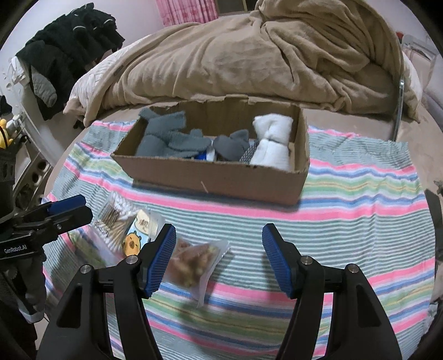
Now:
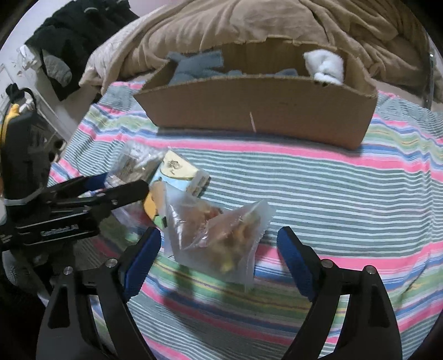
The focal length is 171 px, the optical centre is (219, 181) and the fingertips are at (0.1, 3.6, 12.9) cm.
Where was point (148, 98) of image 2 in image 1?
[122, 161]
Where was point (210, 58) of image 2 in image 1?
[175, 119]
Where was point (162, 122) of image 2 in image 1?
[135, 176]
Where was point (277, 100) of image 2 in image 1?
[219, 176]
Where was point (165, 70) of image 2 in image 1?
[137, 126]
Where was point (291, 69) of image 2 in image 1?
[244, 130]
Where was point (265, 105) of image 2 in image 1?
[211, 178]
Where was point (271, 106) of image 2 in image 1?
[216, 179]
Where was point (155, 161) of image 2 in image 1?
[132, 217]
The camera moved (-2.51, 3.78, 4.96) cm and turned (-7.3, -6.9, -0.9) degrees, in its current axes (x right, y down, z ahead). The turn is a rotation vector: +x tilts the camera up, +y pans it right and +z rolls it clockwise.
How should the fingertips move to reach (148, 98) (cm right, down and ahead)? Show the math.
Same point in image 1: (122, 161)
Lens distortion: too large to triangulate
Estimated depth ≈ 16.7 cm
Right of the camera ≈ -8.1 cm
Down from the camera ≈ -9.5 cm
Offset = (right, down, depth) − fingertips = (-8.1, -9.5, 16.7) − (0.1, 3.6, 12.9) = (-8.2, -13.1, 3.8) cm
Between the fingers? no
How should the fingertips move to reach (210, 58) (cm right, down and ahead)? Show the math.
Same point in image 1: (175, 119)
Lens distortion: too large to triangulate
Estimated depth ≈ 18.3 cm
Right of the camera ≈ -1.1 cm
Down from the camera ≈ -16.3 cm
Offset = (right, down, depth) − fingertips = (-1.1, -16.3, 18.3) − (0.1, 3.6, 12.9) = (-1.2, -19.9, 5.4) cm
Between the fingers? no
